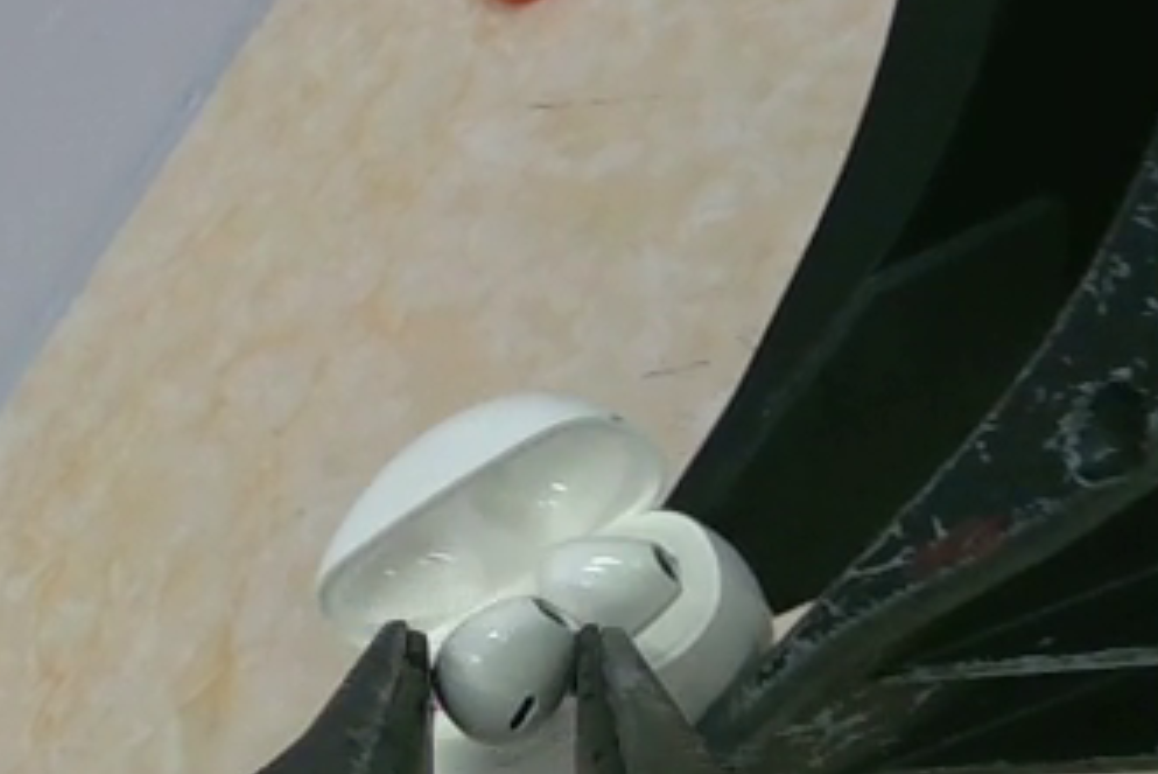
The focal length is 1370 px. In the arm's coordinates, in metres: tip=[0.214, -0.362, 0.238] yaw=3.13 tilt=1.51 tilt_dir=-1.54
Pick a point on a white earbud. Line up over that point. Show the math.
White earbud: pixel (509, 660)
Going straight down, the gripper lands at: (509, 665)
Gap right in the picture: about 0.001 m
Gap up in the picture: about 0.000 m
Picture right, in the arm's axes = (cos(yaw), sin(yaw)) = (cos(3.13), sin(3.13)) = (-1.000, 0.012)
Picture up, in the arm's axes = (-sin(yaw), cos(yaw)) = (-0.012, -1.000)
Move = gap right * picture right + gap up * picture up = 0.001 * (-1.000, 0.012) + 0.000 * (-0.012, -1.000) = (-0.001, 0.000) m
New position = tip + move = (0.214, -0.362) + (-0.001, 0.000) = (0.213, -0.362) m
Length of the move = sqrt((-0.001)^2 + 0.000^2) = 0.001 m
Lined up before the move (within 0.02 m)? 0.001 < 0.02, so yes
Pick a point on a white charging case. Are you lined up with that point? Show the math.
White charging case: pixel (526, 471)
Going straight down, the gripper lands at: (509, 665)
Gap right in the picture: about 0.005 m
Gap up in the picture: about 0.022 m
Picture right, in the arm's axes = (cos(yaw), sin(yaw)) = (cos(3.13), sin(3.13)) = (-1.000, 0.012)
Picture up, in the arm's axes = (-sin(yaw), cos(yaw)) = (-0.012, -1.000)
Move = gap right * picture right + gap up * picture up = 0.005 * (-1.000, 0.012) + 0.022 * (-0.012, -1.000) = (-0.005, -0.022) m
New position = tip + move = (0.214, -0.362) + (-0.005, -0.022) = (0.209, -0.384) m
Length of the move = sqrt((-0.005)^2 + (-0.022)^2) = 0.023 m
Lined up (within 0.02 m)? 0.023 >= 0.02, so no
